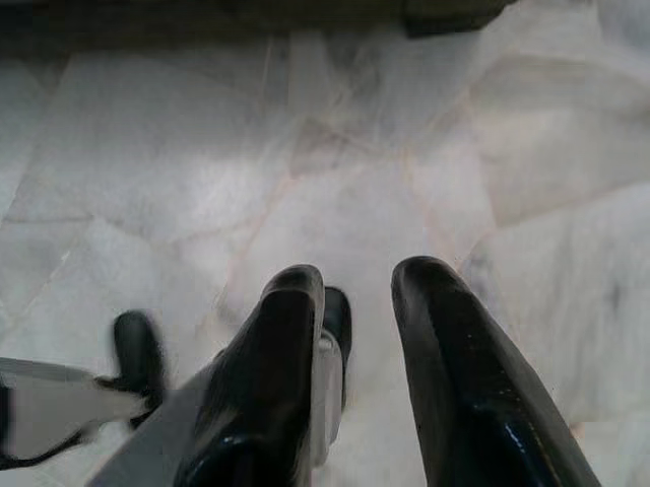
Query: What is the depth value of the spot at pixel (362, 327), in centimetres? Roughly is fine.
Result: 63 cm.
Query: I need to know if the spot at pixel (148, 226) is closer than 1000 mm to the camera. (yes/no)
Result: Yes.
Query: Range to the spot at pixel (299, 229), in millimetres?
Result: 639 mm.
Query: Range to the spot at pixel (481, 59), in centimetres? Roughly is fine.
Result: 64 cm.
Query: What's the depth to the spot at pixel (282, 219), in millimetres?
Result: 642 mm.
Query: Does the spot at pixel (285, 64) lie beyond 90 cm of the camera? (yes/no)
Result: No.
